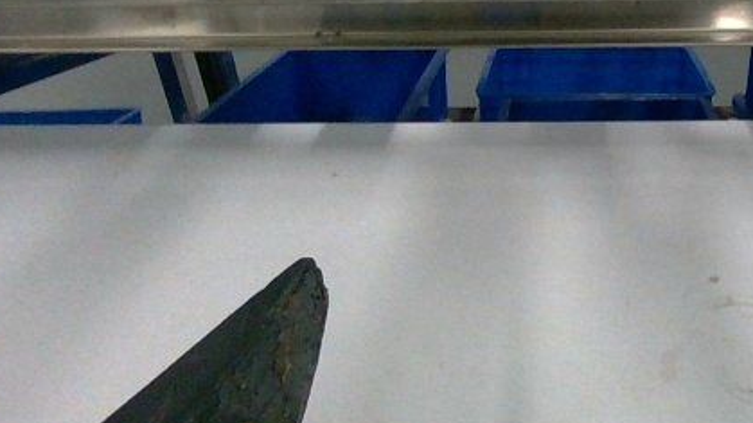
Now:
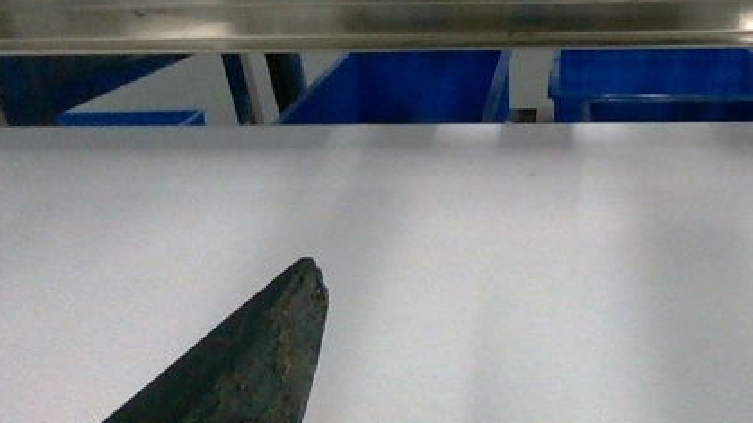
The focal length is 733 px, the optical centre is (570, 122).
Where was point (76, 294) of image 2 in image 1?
out of view
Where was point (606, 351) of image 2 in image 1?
[340, 347]
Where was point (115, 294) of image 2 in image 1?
out of view
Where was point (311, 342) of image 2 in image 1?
on the gripper
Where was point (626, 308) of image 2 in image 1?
[377, 304]
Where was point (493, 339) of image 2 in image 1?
hidden
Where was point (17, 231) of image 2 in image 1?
out of view
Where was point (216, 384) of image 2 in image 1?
on the gripper
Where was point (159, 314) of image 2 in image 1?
out of view
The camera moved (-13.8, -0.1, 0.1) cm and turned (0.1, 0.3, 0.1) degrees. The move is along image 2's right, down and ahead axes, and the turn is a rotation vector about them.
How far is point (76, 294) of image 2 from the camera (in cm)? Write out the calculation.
Same point in image 1: out of view, so can't triangulate
Depth ≈ 41.2 cm
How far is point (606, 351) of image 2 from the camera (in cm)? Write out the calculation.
Same point in image 1: (340, 347)
Lens distortion: small
Corrected for the turn = (340, 347) rotated by (-0.1, -0.3, -0.1) degrees = (336, 349)
Parallax in x = 336 − 606 = -270 px
Pixels from centre = 336 − 570 = -234 px
Depth = (focal length × move right − pixels from centre × move ahead) / parallax = (733 × (-13.8) − (-234) × 0.1) / (-270) = (-10115.4 − (-23.4)) / (-270) = -10092 / (-270) = 37.4 cm
